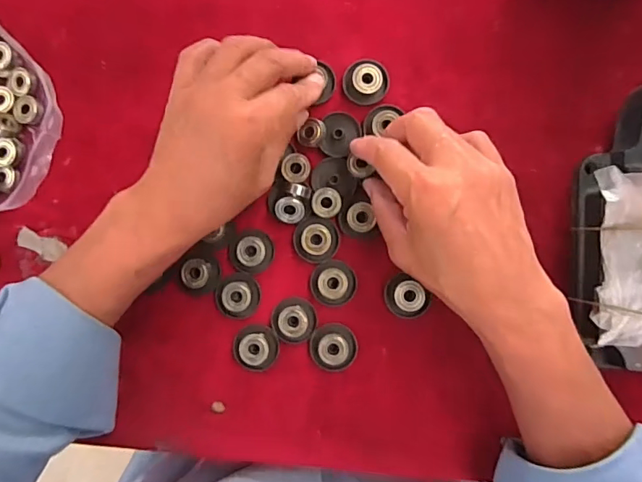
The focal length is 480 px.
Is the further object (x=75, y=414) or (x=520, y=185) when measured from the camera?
(x=520, y=185)

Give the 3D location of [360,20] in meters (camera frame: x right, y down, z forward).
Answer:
(0.030, -0.168, 0.354)

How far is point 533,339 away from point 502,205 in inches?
3.02

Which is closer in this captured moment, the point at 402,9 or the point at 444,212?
the point at 444,212

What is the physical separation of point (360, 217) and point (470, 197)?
0.311 ft

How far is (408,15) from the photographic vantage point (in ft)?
1.160

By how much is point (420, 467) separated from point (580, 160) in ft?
0.803

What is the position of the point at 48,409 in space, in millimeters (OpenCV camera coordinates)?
(-159, 97, 284)

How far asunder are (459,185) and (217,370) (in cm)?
21.9

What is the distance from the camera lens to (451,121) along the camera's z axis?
34.7 centimetres

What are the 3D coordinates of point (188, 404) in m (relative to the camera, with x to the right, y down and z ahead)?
(-0.097, 0.119, 0.360)

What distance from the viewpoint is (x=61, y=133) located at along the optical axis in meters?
0.361

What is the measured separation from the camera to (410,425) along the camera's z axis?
13.82 inches

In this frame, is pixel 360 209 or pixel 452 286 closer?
pixel 452 286

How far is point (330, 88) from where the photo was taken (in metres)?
0.352

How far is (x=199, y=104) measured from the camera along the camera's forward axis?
28.2 cm

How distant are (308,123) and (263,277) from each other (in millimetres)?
118

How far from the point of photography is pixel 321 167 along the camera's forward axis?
1.145ft

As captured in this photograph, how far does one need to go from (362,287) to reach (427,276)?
76 mm

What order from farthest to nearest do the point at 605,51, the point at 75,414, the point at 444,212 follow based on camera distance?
the point at 605,51 → the point at 75,414 → the point at 444,212

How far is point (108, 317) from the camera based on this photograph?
0.292 metres

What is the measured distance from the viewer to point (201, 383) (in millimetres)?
360

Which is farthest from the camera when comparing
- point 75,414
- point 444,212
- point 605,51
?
point 605,51
